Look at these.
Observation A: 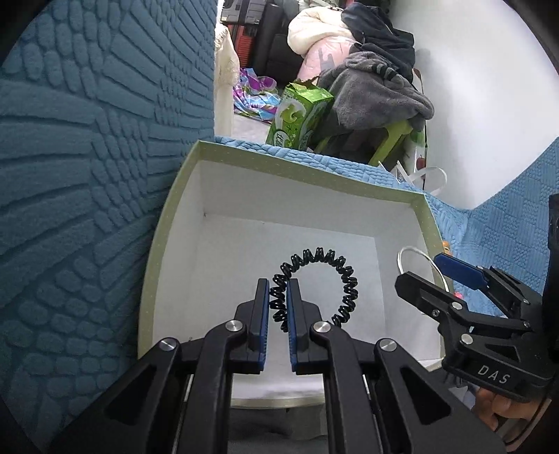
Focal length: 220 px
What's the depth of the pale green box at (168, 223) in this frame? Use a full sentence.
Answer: Relative to the camera, the pale green box at (168, 223) sits at a depth of 0.128 m.
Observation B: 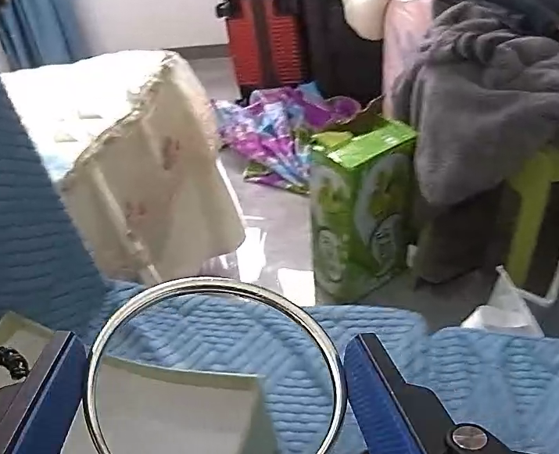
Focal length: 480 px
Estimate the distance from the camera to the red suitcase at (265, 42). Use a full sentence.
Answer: As far as I can tell, the red suitcase at (265, 42) is 1.516 m from the camera.
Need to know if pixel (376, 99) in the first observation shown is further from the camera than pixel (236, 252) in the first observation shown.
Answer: yes
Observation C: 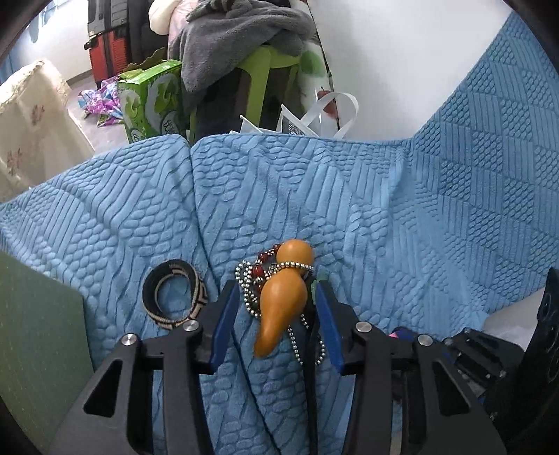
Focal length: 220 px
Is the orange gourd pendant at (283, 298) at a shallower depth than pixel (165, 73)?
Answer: yes
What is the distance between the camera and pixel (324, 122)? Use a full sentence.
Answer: As far as I can tell, pixel (324, 122) is 0.534 m from the camera.
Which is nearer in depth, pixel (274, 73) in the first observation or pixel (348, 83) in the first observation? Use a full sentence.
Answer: When pixel (274, 73) in the first observation and pixel (348, 83) in the first observation are compared by distance to the camera, the closer is pixel (348, 83) in the first observation.
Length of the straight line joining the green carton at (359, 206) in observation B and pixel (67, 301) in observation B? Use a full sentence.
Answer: In the real scene, the green carton at (359, 206) in observation B and pixel (67, 301) in observation B are separated by 0.531 m, point to point.
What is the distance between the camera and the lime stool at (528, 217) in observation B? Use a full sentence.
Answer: The estimated depth of the lime stool at (528, 217) in observation B from the camera is 0.659 m.
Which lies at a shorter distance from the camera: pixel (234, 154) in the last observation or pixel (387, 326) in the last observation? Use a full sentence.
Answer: Checking pixel (234, 154) in the last observation against pixel (387, 326) in the last observation, the one with less depth is pixel (387, 326) in the last observation.
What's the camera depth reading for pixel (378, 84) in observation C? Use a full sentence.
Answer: Pixel (378, 84) in observation C has a depth from the camera of 0.403 m.
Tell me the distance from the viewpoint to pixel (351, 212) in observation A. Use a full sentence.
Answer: The photo places pixel (351, 212) in observation A at a depth of 0.223 m.
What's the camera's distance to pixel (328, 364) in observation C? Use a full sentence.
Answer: From the lens, pixel (328, 364) in observation C is about 0.135 m away.
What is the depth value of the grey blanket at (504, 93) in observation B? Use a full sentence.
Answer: The camera is separated from the grey blanket at (504, 93) in observation B by 0.599 m.
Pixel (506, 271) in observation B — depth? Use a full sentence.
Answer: Along the camera's viewing axis, pixel (506, 271) in observation B is 0.729 m out.
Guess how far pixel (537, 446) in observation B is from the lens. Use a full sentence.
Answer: Seen from the camera, pixel (537, 446) in observation B lies at a depth of 0.331 m.
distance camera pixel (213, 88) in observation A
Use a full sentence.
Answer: Seen from the camera, pixel (213, 88) in observation A lies at a depth of 0.218 m.
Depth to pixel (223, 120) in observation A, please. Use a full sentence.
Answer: Along the camera's viewing axis, pixel (223, 120) in observation A is 0.627 m out.
